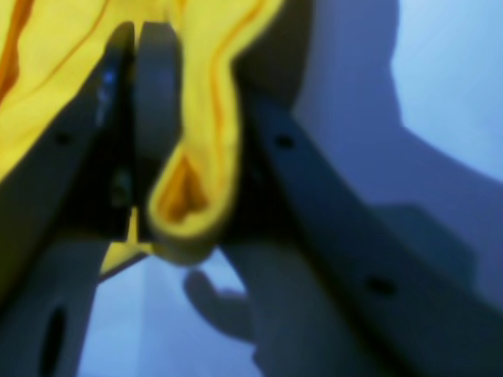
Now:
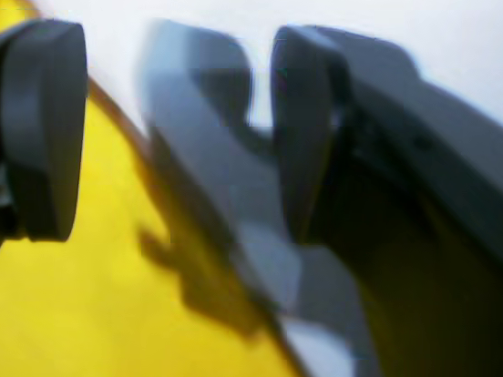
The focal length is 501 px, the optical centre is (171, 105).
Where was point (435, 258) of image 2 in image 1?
on the gripper
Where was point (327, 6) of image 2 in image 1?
out of view
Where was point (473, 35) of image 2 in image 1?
out of view
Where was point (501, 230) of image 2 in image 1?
on the gripper
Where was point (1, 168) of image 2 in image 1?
on the gripper
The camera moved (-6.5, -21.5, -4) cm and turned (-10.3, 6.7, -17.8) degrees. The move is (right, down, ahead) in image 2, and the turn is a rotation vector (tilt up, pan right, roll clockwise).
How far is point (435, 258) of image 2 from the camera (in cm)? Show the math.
Same point in image 1: it moves with the camera, so can't triangulate
Depth by eye ≈ 6.4 cm
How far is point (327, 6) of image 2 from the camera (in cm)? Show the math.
Same point in image 1: out of view, so can't triangulate
Depth by eye ≈ 12.2 cm
